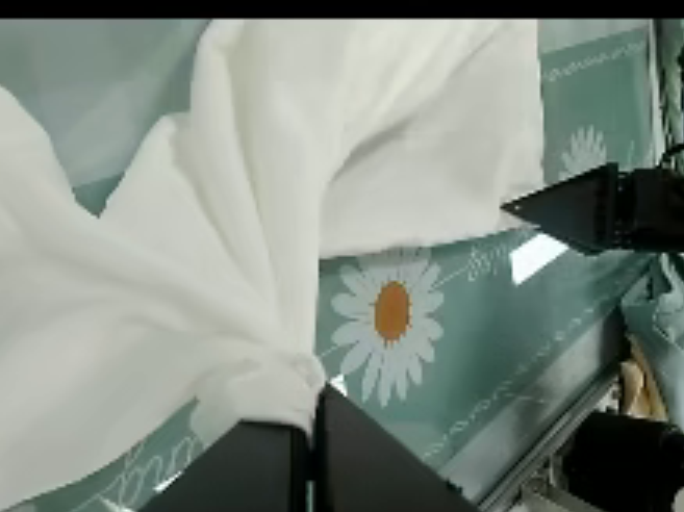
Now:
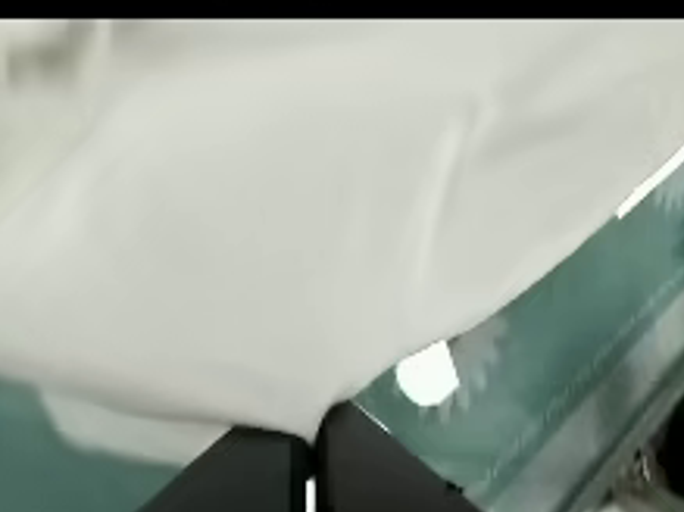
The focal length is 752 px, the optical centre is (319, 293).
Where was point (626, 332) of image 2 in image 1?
[544, 357]
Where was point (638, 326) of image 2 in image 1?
[555, 353]
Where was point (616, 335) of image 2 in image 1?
[536, 359]
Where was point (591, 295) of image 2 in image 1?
[518, 316]
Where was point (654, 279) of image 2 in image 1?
[571, 311]
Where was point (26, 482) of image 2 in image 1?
out of view
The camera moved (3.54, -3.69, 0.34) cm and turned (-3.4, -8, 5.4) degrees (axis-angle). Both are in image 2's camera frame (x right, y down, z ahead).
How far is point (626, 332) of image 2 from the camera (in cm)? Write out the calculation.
Match in image 1: (544, 357)
Lens distortion: small
Corrected for the turn = (544, 357) rotated by (3.4, 8, -5.4) degrees = (667, 287)
Shift in y = 287 - 332 = -45 px
Pixels from centre = 287 - 293 = -6 px
Depth = (focal length × move down - pixels from centre × move ahead) / shift = (752 × (-3.69) - (-6) × 0.34) / (-45) = (-2774.88 - (-2.04)) / (-45) = -2772.84 / (-45) = 61.6 cm
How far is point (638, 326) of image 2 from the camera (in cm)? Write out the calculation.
Match in image 1: (555, 353)
Lens distortion: small
Corrected for the turn = (555, 353) rotated by (3.4, 8, -5.4) degrees = (678, 282)
Shift in y = 282 - 326 = -44 px
Pixels from centre = 282 - 293 = -11 px
Depth = (focal length × move down - pixels from centre × move ahead) / shift = (752 × (-3.69) - (-11) × 0.34) / (-44) = (-2774.88 - (-3.74)) / (-44) = -2771.14 / (-44) = 63.0 cm
